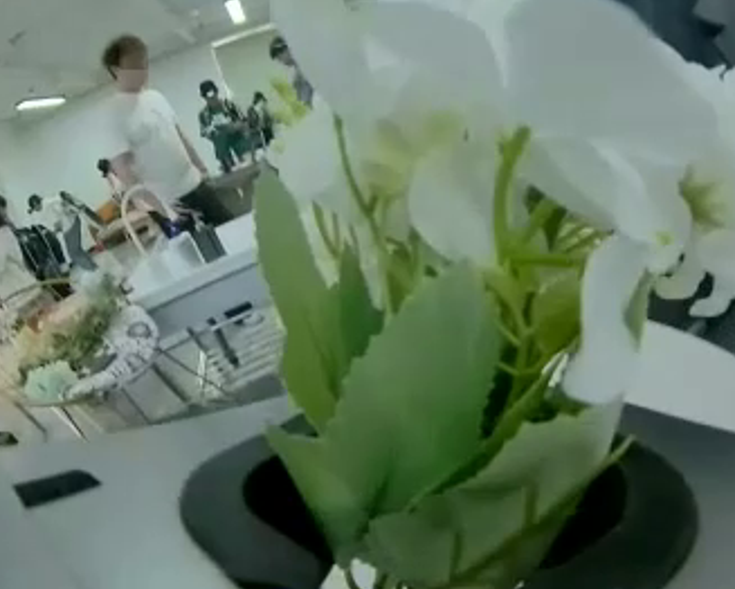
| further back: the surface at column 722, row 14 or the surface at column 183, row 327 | The surface at column 183, row 327. |
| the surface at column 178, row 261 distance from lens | 1.21 m. |
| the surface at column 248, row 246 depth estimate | 1.19 m. |
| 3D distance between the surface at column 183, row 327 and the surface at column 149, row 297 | 0.16 m. |
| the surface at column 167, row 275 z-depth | 1.21 m. |
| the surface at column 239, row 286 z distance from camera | 1.22 m. |
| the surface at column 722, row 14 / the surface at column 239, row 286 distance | 1.52 m. |
